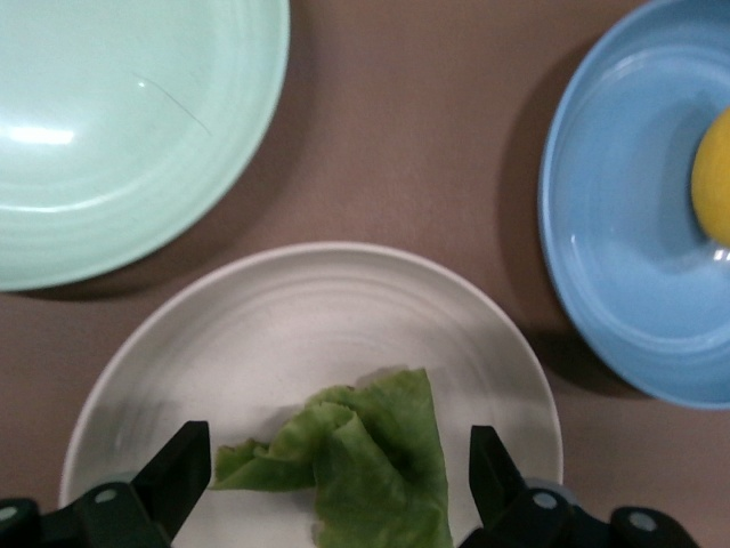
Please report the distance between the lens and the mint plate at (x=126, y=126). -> 171 mm
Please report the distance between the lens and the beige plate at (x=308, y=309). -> 185 mm
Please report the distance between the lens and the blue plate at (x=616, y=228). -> 220 mm
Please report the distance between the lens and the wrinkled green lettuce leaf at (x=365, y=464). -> 170 mm
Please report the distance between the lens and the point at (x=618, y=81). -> 213 mm
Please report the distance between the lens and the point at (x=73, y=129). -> 167 mm
